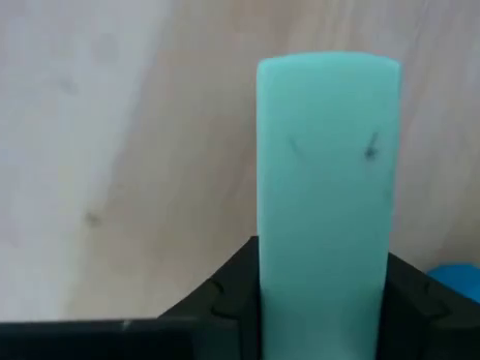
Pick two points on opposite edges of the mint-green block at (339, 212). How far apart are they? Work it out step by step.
Real span ≈ 2.8 cm
Opposite edges: (258, 212), (391, 212)
Apparent span = 391 - 258 = 133 px
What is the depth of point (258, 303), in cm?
7.7
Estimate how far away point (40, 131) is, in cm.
11.9
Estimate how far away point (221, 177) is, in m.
0.129
